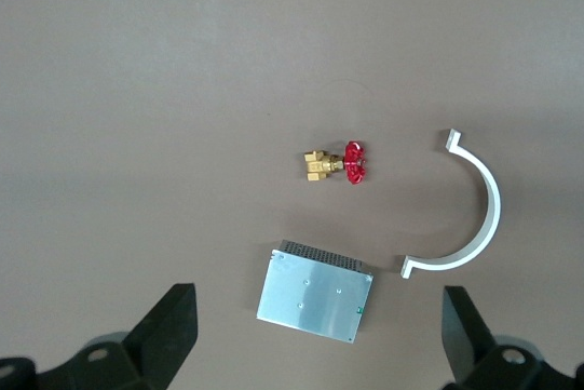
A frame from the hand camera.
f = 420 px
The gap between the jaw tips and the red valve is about 33.6 cm.
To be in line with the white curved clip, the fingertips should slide 16.3 cm to the right.
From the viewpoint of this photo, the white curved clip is 53.3 cm away.
